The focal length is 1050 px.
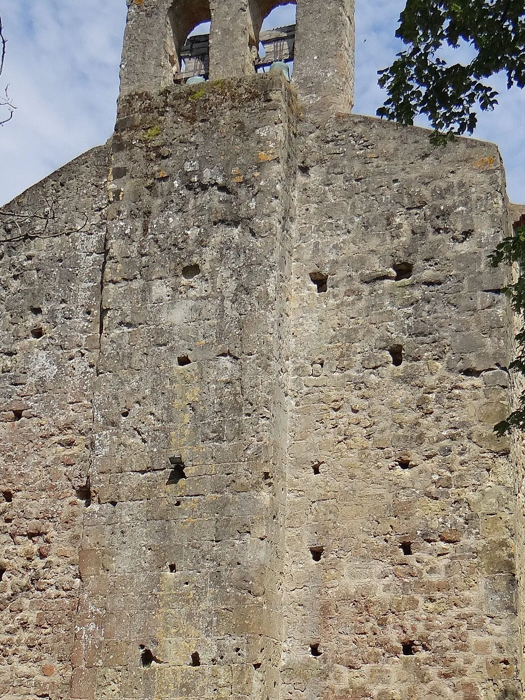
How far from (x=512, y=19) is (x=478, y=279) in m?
4.76

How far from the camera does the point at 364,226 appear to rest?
12326 mm

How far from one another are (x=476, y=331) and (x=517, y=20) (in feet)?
15.6

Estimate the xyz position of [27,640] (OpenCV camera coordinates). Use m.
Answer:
(-2.69, 3.33, 11.97)

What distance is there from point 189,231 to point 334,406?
2793 mm

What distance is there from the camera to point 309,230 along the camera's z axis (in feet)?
41.4

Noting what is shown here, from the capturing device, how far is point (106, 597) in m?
11.3

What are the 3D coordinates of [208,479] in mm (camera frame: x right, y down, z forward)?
(-581, 1398, 11290)

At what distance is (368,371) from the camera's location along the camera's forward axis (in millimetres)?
11649

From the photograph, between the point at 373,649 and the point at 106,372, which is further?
the point at 106,372

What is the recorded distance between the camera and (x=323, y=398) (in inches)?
463

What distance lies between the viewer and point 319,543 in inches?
439

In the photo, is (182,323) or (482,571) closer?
(482,571)

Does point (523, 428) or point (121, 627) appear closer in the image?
point (523, 428)

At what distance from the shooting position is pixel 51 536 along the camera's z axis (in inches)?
485

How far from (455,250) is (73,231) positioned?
5.04 metres

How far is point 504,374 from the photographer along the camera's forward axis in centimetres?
1096

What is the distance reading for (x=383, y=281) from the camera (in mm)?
11970

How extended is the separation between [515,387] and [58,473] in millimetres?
5454

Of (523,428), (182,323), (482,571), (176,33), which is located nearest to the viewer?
(523,428)

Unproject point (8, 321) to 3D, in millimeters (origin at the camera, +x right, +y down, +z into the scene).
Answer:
(-3251, -357, 13649)

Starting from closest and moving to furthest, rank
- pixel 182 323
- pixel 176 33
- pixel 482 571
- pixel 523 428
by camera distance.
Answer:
1. pixel 523 428
2. pixel 482 571
3. pixel 182 323
4. pixel 176 33

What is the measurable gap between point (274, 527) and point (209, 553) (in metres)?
0.74
